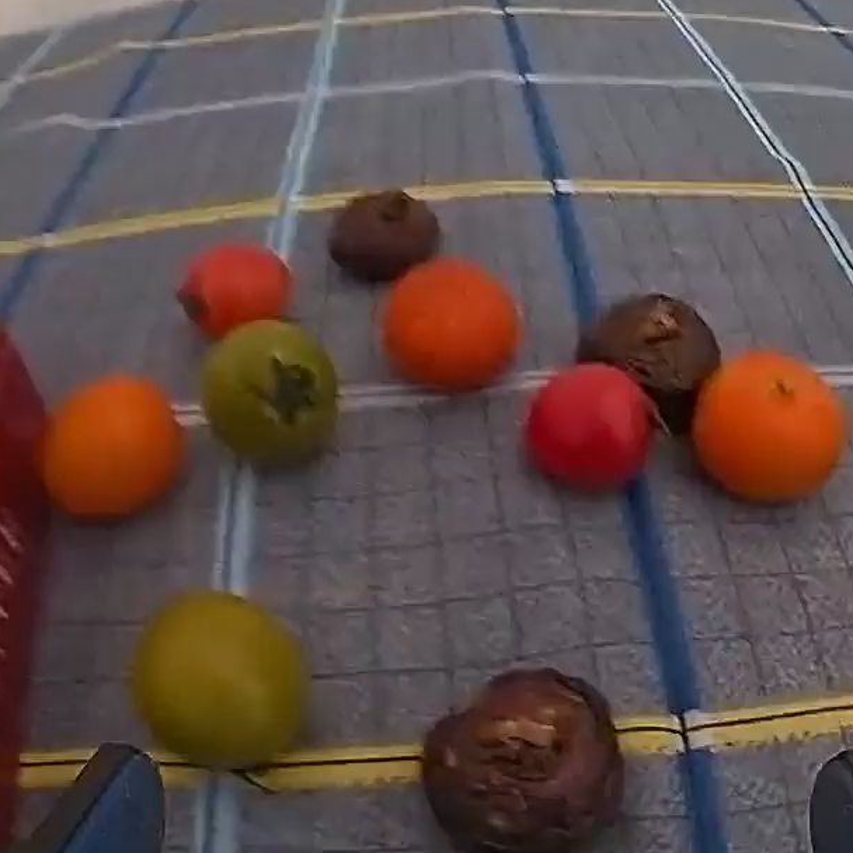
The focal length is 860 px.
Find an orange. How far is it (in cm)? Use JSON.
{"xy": [110, 439], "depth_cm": 23.8}
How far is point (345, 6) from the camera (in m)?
0.559
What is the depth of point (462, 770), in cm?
17.8
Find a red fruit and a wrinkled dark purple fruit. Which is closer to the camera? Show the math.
Red fruit: at (592, 420), depth ≈ 23.8 cm
Wrinkled dark purple fruit: at (522, 775), depth ≈ 17.4 cm
Compare the depths: 17.4 < 23.8
Answer: wrinkled dark purple fruit
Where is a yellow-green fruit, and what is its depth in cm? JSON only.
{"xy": [218, 679], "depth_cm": 18.8}
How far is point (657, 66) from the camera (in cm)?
46.3
